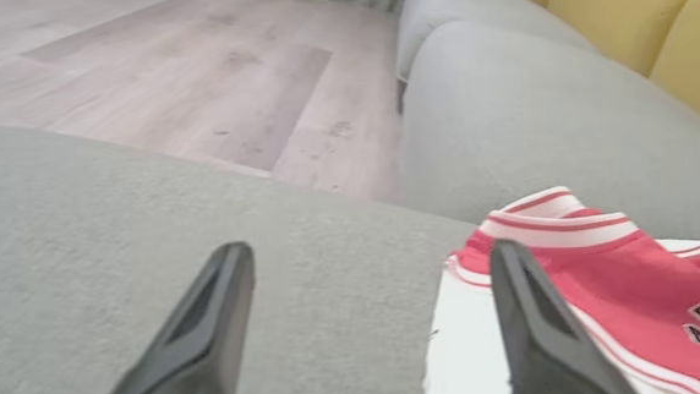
Give me the range from the camera to the surface at (699,327). In millimeters, please. Roughly is fine. Number only.
338

am i right that the surface at (17,12) is further from camera than the surface at (394,167)
(yes/no)
Yes.

How far from the camera would you say the surface at (55,209) is, in millimeters? Roughly is fine. Number only.
319

Which is closer to where the photo was taken from, the surface at (528,335) or the surface at (67,191)?
surface at (528,335)

Check whether the distance from the camera to the surface at (278,197) is below 700 millimetres. (yes/no)
Yes.

